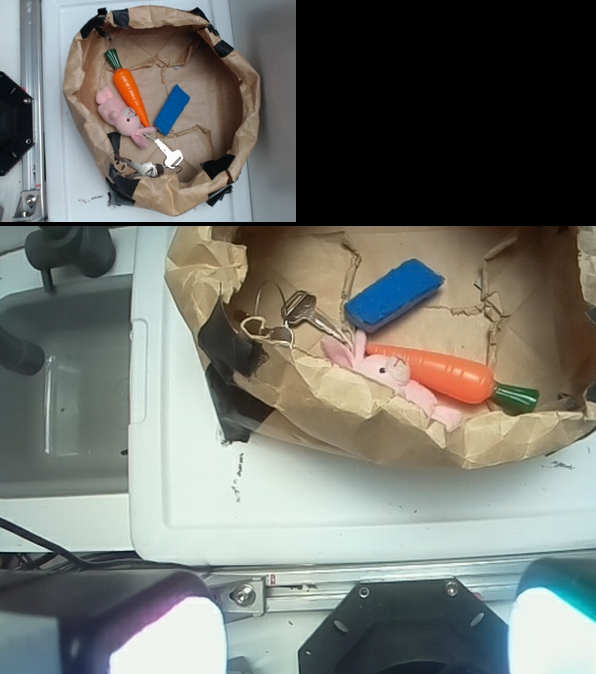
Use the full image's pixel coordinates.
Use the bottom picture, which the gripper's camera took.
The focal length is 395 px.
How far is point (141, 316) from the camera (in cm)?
30.2
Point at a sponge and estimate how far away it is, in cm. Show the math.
Pixel: (394, 294)
Edge pixels: (351, 322), (431, 270)
Span in pixels = √((431 − 351)² + (322 − 270)²) = 95 px
Actual span ≈ 7.2 cm
Depth = focal length × actual span / span in pixels = 395 × 7.2 / 95 = 29.9 cm
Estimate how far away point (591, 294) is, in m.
0.198
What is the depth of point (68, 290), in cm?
33.1
